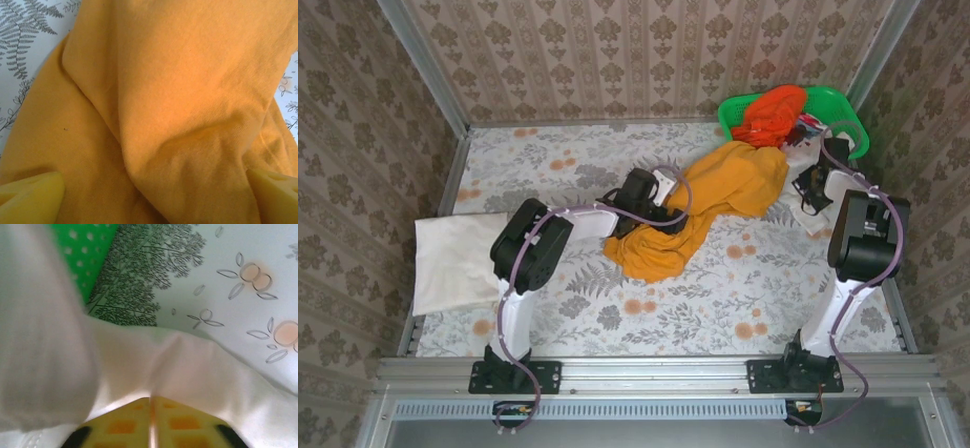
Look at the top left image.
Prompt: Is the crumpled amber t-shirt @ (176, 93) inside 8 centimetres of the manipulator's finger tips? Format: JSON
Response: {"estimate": true}

